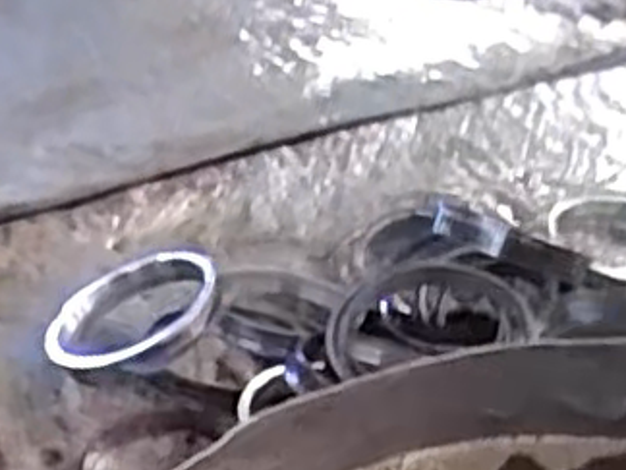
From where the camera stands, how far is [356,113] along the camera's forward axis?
5.442 ft

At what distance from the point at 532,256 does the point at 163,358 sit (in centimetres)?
36.6

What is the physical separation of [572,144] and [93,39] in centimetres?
74.1

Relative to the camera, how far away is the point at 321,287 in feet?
4.291

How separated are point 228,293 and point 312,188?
0.707 ft

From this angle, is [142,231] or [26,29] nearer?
[142,231]

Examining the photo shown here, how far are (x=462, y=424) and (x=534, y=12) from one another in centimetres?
136.9

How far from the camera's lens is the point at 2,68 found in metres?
1.778

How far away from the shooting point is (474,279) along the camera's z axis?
1.176 m

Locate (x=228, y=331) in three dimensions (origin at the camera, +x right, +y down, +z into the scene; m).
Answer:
(-0.082, 0.095, 1.196)

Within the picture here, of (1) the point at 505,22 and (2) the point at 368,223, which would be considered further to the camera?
(1) the point at 505,22

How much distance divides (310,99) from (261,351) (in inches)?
23.63

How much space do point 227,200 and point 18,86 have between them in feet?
1.507

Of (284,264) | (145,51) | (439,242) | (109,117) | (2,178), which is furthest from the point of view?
(145,51)

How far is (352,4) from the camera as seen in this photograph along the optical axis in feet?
6.491

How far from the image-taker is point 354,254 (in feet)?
4.433

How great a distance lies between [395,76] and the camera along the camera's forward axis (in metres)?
1.757

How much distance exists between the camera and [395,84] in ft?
5.681

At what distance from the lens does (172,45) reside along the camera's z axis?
1823 mm

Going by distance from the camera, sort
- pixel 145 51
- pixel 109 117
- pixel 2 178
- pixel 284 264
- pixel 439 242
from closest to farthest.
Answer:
pixel 439 242 → pixel 284 264 → pixel 2 178 → pixel 109 117 → pixel 145 51

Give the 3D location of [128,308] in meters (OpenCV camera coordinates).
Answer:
(-0.195, 0.078, 1.298)

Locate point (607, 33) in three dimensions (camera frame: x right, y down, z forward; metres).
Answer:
(0.462, -0.315, 1.921)

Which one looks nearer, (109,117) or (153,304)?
(153,304)
